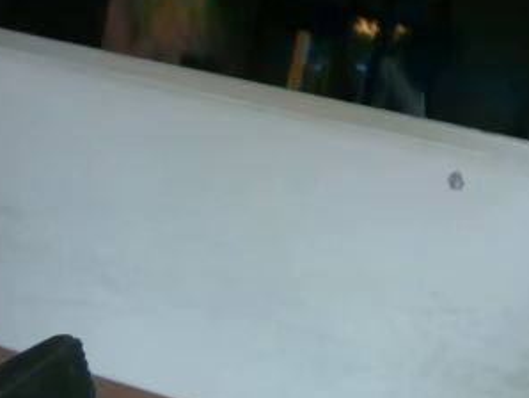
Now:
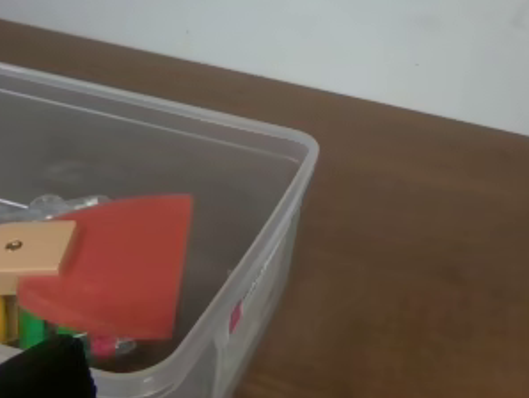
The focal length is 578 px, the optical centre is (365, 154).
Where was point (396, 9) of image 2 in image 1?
[318, 352]
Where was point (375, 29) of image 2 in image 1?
[298, 368]
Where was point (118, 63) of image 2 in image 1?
hidden
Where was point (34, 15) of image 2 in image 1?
out of view
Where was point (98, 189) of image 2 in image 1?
out of view
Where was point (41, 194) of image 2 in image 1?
out of view
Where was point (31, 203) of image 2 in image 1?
out of view
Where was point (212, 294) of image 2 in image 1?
out of view
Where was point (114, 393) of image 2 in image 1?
out of view
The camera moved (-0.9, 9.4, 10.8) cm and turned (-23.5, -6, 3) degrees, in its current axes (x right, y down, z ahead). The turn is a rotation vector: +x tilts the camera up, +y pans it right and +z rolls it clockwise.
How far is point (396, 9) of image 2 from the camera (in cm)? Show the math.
In image 1: (318, 352)
Lens distortion: small
Corrected for the turn = (318, 352) rotated by (23.5, 6, -3) degrees = (384, 108)
Shift in y = 108 - 9 = 99 px
Pixels from centre = 108 - 154 = -46 px
Depth = (focal length * move down - pixels from centre * move ahead) / shift = (578 * 9.4 - (-46) * 10.8) / 99 = (5433.2 - (-496.8)) / 99 = 5930 / 99 = 59.9 cm
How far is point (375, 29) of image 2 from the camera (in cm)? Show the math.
In image 1: (298, 368)
Lens distortion: small
Corrected for the turn = (298, 368) rotated by (23.5, 6, -3) degrees = (366, 123)
Shift in y = 123 - 29 = 94 px
Pixels from centre = 123 - 154 = -31 px
Depth = (focal length * move down - pixels from centre * move ahead) / shift = (578 * 9.4 - (-31) * 10.8) / 94 = (5433.2 - (-334.8)) / 94 = 5768 / 94 = 61.4 cm
